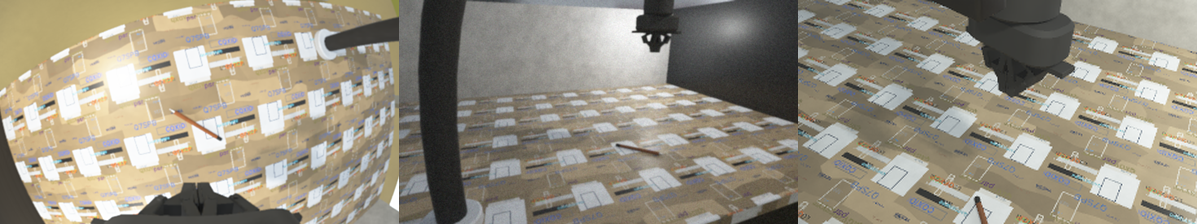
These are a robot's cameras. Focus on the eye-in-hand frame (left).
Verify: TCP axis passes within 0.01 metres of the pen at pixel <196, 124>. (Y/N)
N

